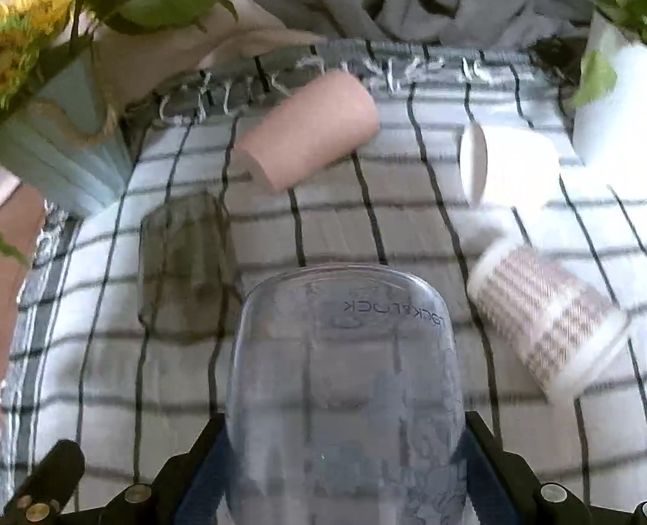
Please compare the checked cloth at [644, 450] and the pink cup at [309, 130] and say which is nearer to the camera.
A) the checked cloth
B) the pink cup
A)
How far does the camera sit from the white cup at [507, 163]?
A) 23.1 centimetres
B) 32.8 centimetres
A)
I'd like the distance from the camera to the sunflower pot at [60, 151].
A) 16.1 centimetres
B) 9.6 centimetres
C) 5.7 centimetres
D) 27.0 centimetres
D)
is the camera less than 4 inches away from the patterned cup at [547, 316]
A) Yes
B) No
B)
